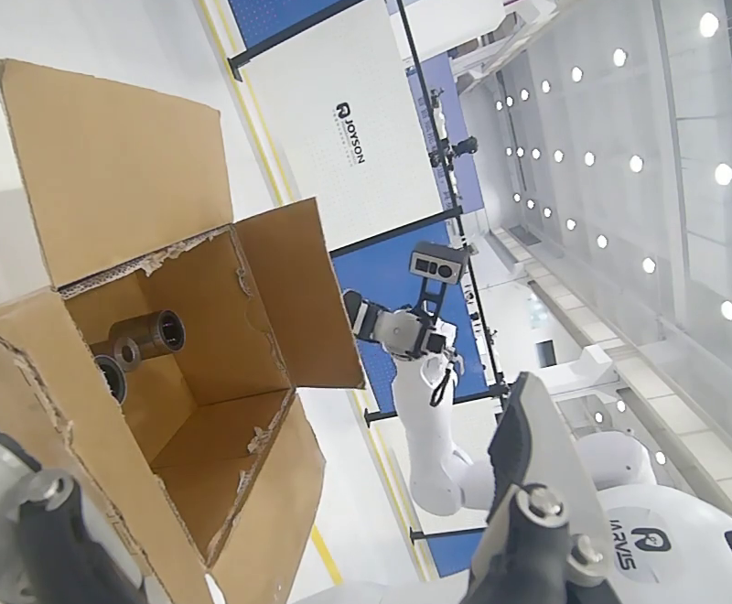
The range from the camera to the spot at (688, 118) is 5.34 m.
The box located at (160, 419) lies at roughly 0.51 m from the camera.
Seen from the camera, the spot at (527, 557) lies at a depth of 0.07 m.
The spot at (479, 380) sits 3.64 m from the camera.
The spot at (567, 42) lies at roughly 6.84 m from the camera.
